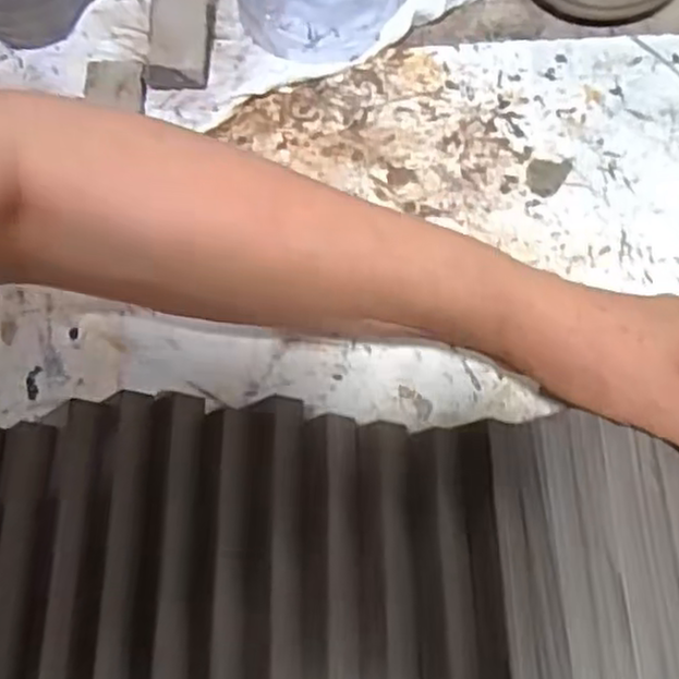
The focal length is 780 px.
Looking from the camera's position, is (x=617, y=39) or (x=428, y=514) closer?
(x=428, y=514)

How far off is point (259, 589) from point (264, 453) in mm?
54

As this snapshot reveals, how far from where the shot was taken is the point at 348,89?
1.449ft

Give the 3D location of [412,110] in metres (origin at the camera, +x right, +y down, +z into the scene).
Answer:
(0.041, -0.130, 0.434)

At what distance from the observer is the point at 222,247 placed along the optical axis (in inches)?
11.90

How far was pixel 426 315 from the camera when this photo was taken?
30.8cm

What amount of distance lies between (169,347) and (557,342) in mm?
192

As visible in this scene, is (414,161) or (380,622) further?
(414,161)

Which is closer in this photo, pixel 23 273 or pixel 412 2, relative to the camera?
pixel 23 273

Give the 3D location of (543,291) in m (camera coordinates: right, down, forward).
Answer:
(0.079, -0.019, 0.299)

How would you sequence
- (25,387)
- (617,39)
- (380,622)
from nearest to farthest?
(380,622)
(25,387)
(617,39)

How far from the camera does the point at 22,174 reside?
282 mm

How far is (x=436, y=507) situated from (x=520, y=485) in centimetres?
3.4

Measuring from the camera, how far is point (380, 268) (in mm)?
301

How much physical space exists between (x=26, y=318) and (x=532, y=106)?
0.969 ft

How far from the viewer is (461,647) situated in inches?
11.63

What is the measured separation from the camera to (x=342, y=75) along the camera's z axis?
445 mm

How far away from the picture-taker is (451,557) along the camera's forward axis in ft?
1.002

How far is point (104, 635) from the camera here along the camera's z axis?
1.063 feet

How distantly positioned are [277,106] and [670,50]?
22.5 centimetres

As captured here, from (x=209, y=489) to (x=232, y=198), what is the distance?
0.125 meters

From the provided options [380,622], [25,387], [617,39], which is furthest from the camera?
[617,39]

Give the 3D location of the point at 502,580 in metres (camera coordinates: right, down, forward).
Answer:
(0.062, 0.091, 0.299)
